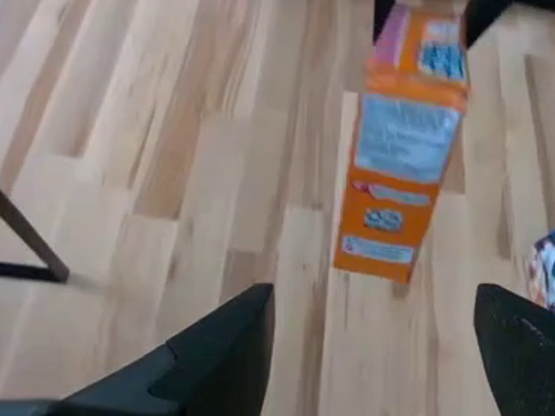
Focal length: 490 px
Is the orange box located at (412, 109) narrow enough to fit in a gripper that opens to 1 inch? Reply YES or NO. NO.
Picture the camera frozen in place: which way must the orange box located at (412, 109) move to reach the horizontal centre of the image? Left.
